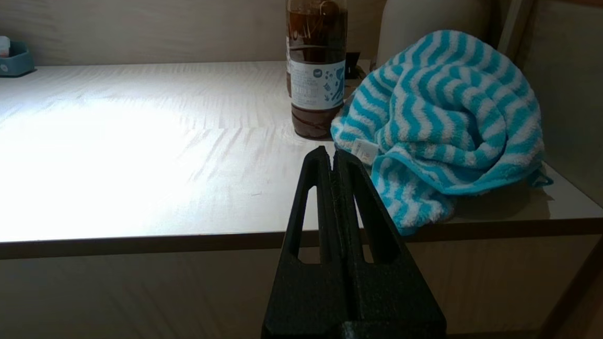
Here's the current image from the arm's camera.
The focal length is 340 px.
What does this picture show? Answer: A black gripper reaches toward a pale wooden surface holding a dark bottle and a crumpled blue-and-white striped towel.
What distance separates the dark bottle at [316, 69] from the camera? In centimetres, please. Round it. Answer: ~38 cm
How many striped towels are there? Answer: Just one.
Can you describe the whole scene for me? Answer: A light wooden surface is brightly lit on the left, with a small blue object at its far left edge. Toward the right are a dark bottle with a pale label and a bunched-up towel with wavy turquoise and white stripes, with a large pale object behind the towel. The black fingers of a gripper point in from the bottom of the view.
